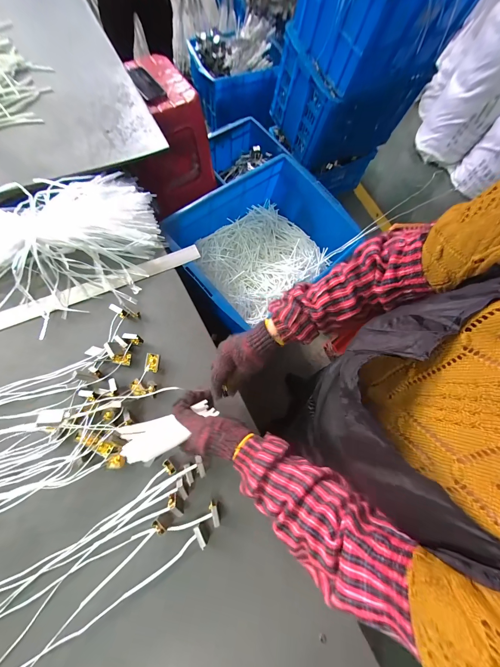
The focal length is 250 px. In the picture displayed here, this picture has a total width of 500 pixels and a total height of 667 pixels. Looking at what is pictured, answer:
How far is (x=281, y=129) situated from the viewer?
1.411 metres

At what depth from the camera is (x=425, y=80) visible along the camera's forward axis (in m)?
1.411

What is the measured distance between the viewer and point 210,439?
1.267 feet

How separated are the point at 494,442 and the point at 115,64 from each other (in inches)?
47.16

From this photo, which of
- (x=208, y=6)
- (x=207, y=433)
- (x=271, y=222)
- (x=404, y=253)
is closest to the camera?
(x=404, y=253)

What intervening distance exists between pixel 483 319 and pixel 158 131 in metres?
0.831

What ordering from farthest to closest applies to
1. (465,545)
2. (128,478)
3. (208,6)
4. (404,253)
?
(208,6)
(128,478)
(404,253)
(465,545)

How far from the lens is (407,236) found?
1.076ft

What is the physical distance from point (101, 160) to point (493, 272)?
0.806m

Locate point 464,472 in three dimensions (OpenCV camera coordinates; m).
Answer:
(0.151, 0.098, 0.177)

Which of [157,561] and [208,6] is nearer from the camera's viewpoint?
[157,561]

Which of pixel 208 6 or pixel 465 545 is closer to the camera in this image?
pixel 465 545

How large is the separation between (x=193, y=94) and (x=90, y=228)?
28.72 inches

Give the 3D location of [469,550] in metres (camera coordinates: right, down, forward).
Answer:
(0.148, 0.146, 0.170)

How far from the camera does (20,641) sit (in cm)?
39.0

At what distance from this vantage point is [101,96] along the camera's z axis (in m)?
0.702

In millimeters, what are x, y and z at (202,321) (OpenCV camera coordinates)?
(-106, -26, 560)

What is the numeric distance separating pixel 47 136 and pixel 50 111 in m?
0.083

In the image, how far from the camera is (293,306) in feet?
1.258

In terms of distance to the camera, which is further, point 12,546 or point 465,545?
point 12,546

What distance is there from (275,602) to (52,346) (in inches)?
31.52

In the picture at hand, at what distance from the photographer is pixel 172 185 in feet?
3.687

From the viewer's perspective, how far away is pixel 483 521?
16.1cm
